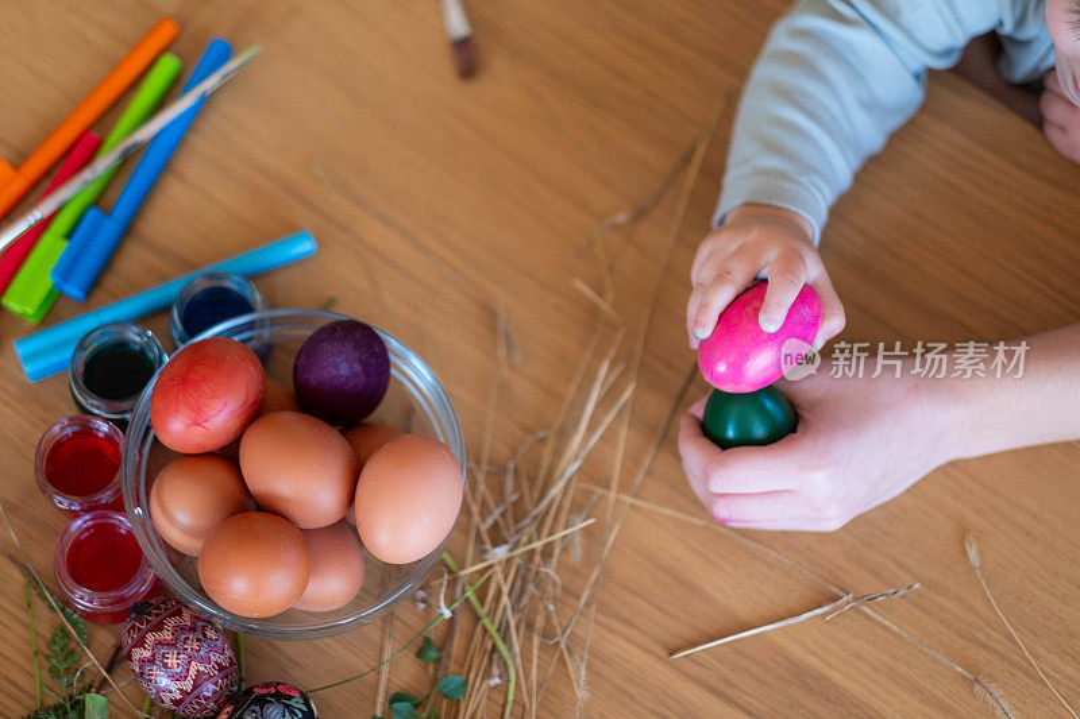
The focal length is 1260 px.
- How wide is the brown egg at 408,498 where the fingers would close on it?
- 42 millimeters
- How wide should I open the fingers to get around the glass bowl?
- 143 millimeters
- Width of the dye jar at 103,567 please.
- 38 millimeters
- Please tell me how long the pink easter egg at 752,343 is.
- 61 millimeters
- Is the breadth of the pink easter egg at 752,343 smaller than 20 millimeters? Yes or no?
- no
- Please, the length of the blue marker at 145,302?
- 140 millimeters
